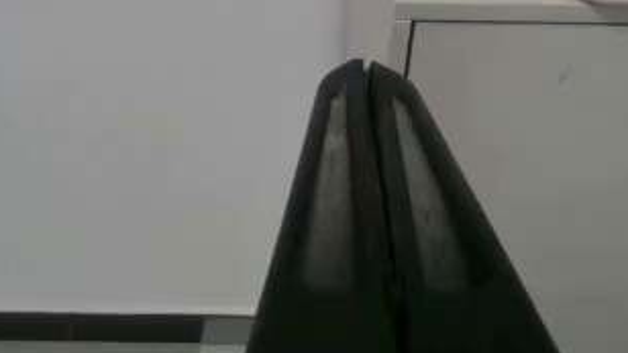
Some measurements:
| closer to camera (point x=484, y=158 vs point x=567, y=17) | Point x=567, y=17. |
| distance from camera to point x=227, y=349 | 103.6 cm. |
| estimated depth of point x=219, y=249 | 91.9 cm. |
| measured distance point x=107, y=7 to point x=567, y=17 | 47.9 cm. |
